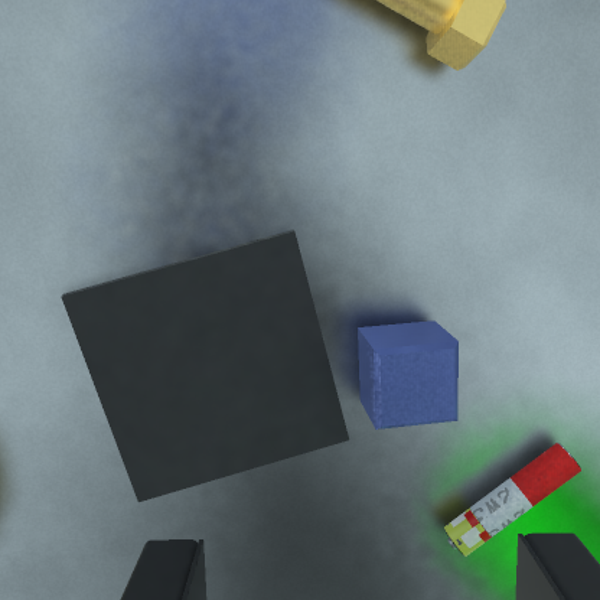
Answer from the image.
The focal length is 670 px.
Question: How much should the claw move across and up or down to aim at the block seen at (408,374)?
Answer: 0.016 meters right and 0.030 meters up

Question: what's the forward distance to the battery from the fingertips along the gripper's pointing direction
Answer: ~0.070 meters

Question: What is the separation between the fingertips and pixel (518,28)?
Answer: ~0.143 meters

